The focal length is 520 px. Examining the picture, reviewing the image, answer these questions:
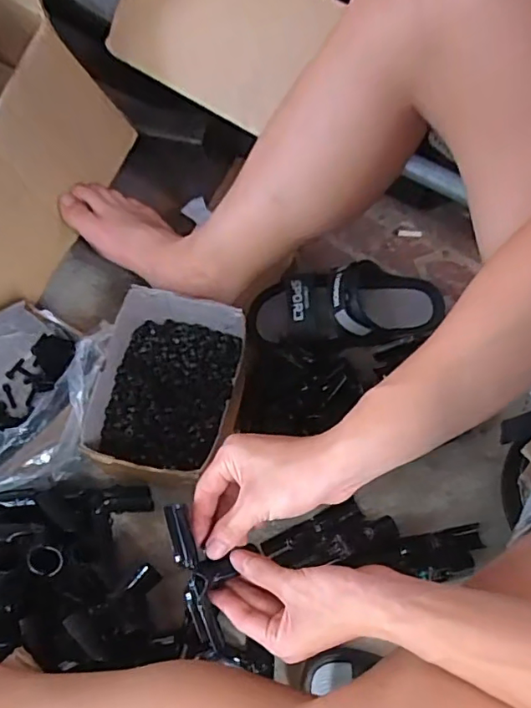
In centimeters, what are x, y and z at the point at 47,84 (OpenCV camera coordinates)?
(-24.0, -27.1, 69.9)

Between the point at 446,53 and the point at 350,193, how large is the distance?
0.125 meters

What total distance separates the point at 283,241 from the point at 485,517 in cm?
39.3

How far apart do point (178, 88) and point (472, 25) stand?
374 millimetres

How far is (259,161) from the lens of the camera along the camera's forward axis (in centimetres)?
57.7

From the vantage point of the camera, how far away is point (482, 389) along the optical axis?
35.9 cm

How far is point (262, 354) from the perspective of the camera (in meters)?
0.688

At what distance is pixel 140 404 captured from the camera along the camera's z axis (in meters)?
0.634

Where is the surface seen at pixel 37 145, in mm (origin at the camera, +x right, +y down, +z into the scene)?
(-261, -215, 704)

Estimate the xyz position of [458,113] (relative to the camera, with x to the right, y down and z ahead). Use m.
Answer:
(0.146, -0.164, 0.461)

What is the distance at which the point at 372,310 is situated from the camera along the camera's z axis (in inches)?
28.63

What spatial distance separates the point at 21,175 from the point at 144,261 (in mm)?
167

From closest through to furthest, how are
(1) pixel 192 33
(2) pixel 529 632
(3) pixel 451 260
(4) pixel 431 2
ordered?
(2) pixel 529 632 < (4) pixel 431 2 < (1) pixel 192 33 < (3) pixel 451 260

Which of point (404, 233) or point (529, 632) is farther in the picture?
point (404, 233)

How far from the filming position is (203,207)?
82.2 cm

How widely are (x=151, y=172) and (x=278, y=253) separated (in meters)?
0.295

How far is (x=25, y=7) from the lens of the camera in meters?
0.703

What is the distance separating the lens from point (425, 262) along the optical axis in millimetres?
789

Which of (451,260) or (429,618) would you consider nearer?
(429,618)

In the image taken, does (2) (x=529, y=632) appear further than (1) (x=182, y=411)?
No

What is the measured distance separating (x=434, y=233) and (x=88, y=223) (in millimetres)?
461

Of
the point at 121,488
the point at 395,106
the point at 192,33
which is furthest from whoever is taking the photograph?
the point at 192,33

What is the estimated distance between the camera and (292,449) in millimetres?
373
